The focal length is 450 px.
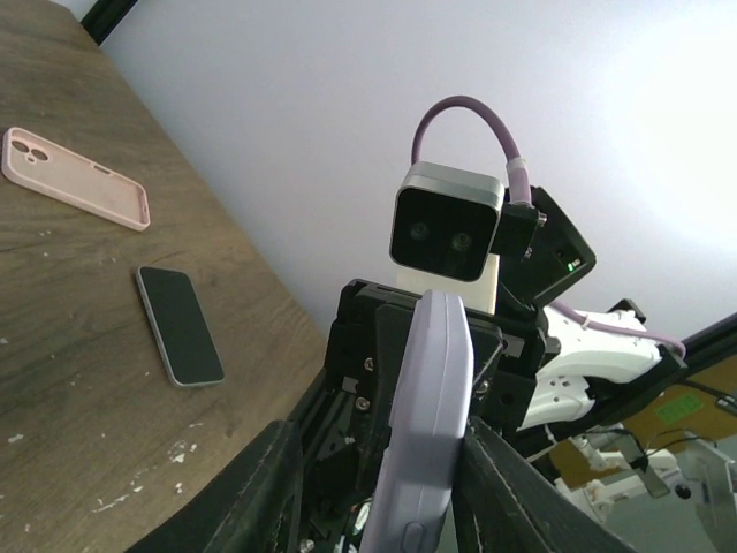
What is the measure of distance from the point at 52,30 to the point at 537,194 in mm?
742

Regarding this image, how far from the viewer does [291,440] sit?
8.4 centimetres

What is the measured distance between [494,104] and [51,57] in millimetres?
629

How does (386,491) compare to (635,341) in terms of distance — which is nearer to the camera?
(386,491)

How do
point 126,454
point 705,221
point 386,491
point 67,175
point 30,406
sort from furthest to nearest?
point 705,221
point 67,175
point 126,454
point 30,406
point 386,491

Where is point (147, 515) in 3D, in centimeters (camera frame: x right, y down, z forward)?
(-17.8, 18.6, 35.3)

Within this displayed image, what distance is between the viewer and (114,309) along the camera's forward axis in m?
0.44

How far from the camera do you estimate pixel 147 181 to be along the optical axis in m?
0.62

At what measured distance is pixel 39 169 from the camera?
0.47 meters

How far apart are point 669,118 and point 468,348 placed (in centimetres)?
73.9

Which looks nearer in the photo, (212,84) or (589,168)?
(589,168)

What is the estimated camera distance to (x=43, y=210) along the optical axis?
44.4 cm

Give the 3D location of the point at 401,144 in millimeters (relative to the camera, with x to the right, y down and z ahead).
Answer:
(46, -220, 729)

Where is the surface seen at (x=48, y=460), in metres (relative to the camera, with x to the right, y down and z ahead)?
(-0.232, 0.129, 0.320)

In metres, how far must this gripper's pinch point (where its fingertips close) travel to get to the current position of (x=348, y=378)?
0.14

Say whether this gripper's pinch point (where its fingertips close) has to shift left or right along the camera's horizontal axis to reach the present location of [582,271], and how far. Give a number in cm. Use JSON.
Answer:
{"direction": "right", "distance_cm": 12.7}

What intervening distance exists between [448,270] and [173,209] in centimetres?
53.7

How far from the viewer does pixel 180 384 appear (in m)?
0.45

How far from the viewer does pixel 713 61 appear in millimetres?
621

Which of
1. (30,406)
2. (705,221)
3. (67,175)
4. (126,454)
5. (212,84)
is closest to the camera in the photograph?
(30,406)

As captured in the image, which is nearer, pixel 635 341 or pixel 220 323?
pixel 635 341

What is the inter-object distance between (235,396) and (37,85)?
1.478ft

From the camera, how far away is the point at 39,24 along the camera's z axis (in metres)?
0.63

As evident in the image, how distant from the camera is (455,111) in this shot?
2.291 ft

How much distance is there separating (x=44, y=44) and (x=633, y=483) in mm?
1601

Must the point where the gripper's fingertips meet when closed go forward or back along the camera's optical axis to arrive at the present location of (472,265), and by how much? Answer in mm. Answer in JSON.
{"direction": "forward", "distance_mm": 102}

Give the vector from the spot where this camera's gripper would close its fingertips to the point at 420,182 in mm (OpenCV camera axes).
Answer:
(19, -74, 87)
